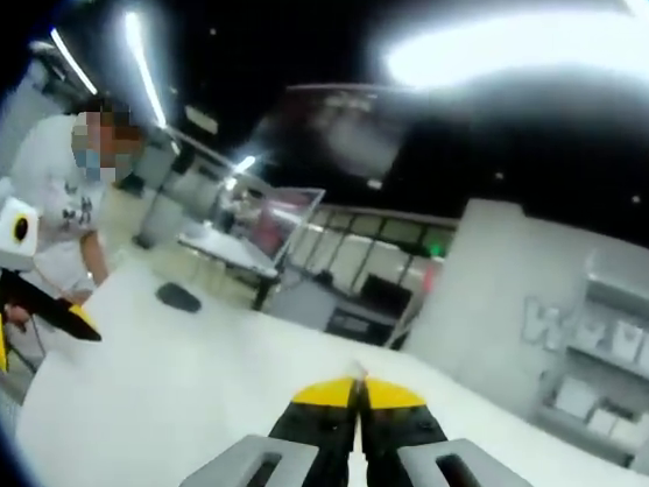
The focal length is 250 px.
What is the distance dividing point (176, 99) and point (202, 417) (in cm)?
495.4

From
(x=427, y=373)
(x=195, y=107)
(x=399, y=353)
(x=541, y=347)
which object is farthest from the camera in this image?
(x=195, y=107)

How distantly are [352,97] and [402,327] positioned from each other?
3.067m

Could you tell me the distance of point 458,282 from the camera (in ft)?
9.715

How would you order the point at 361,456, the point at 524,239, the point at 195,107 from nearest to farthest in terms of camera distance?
1. the point at 361,456
2. the point at 524,239
3. the point at 195,107

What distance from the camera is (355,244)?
5059mm

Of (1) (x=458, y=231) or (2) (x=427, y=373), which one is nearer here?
(2) (x=427, y=373)

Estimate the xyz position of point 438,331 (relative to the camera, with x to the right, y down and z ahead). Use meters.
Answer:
(1.485, 1.143, 2.820)

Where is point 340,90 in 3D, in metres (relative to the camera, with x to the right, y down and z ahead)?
(0.042, -0.534, 0.733)

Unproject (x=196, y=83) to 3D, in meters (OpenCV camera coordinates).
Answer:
(-2.302, -2.827, 3.189)

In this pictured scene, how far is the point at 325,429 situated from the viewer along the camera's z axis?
0.060 metres

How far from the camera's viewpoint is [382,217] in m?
4.901

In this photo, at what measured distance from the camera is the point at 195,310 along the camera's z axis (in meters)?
0.438

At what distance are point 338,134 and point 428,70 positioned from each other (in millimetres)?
1437

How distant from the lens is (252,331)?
0.514 meters

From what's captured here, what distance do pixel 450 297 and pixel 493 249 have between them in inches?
35.99

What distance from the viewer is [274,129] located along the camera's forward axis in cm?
81.6

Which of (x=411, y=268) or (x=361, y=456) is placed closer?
(x=361, y=456)

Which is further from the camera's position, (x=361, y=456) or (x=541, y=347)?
(x=541, y=347)

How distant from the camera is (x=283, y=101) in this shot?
856 mm

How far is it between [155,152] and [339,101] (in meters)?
3.777

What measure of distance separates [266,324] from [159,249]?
3545 millimetres

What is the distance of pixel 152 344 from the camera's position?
0.847 feet
